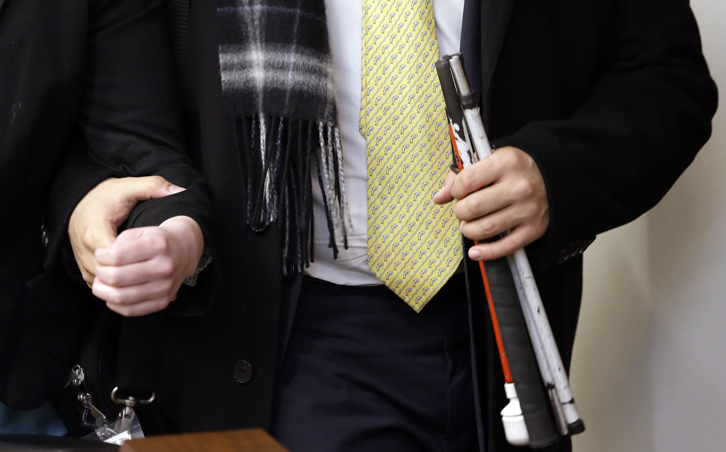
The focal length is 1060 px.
From where this photo was taken, how far away is the black rubber cane grip at pixel (520, 355)? Answer in a sentence.

I'd say 84.8 cm.

Based on this photo, what's the distance between the metal ring on strap at pixel (131, 399) and the black rubber cane grip at pixel (520, 355)? Answer in a sentence.

It's about 35.7 cm.

